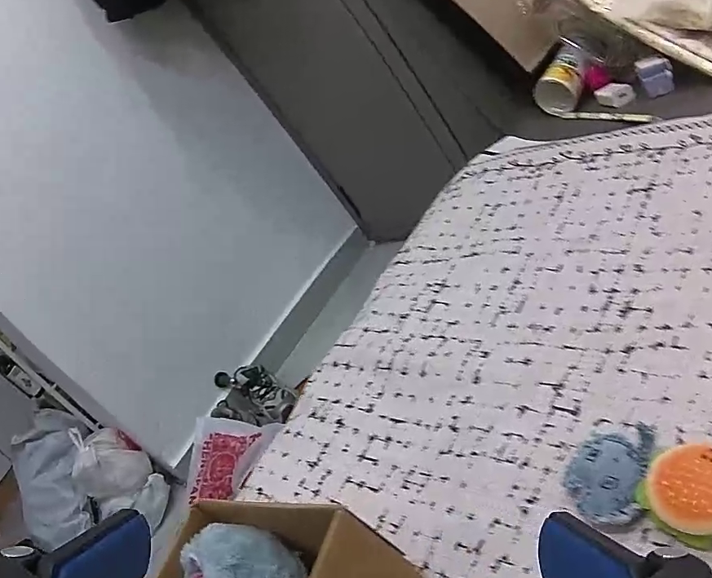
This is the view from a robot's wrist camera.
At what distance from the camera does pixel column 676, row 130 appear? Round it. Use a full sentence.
Relative to the camera, pixel column 676, row 130 sits at a depth of 55 cm.
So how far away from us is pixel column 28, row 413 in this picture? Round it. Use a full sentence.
The picture puts pixel column 28, row 413 at a depth of 229 cm.
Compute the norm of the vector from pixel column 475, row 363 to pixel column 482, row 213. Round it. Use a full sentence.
Pixel column 475, row 363 and pixel column 482, row 213 sit about 23 cm from each other.
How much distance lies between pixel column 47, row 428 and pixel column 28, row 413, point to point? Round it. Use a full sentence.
Measured in 3D, the distance from pixel column 47, row 428 to pixel column 28, row 413 is 99 cm.
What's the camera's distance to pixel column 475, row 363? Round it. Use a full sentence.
In this image, the depth of pixel column 475, row 363 is roughly 49 cm.
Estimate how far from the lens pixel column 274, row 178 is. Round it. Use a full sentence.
The distance between the lens and pixel column 274, row 178 is 172 cm.
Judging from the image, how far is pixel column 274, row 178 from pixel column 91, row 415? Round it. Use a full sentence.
The direct distance between pixel column 274, row 178 and pixel column 91, row 415 works out to 83 cm.
